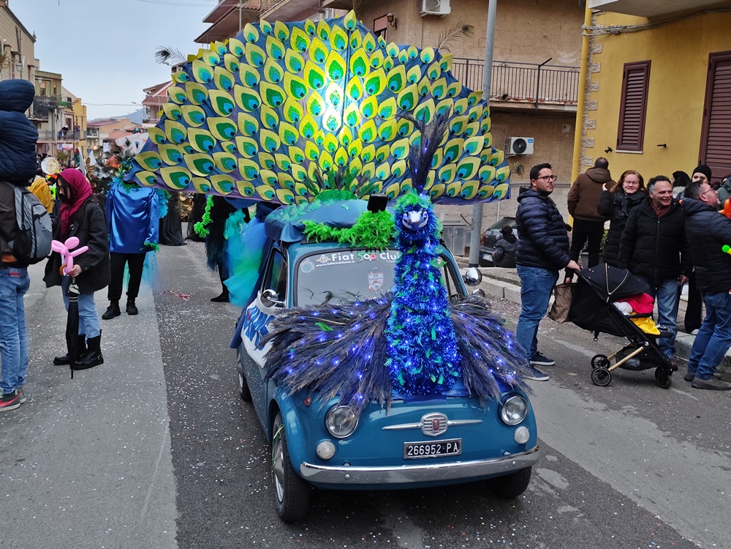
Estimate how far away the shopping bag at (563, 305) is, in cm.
728.1
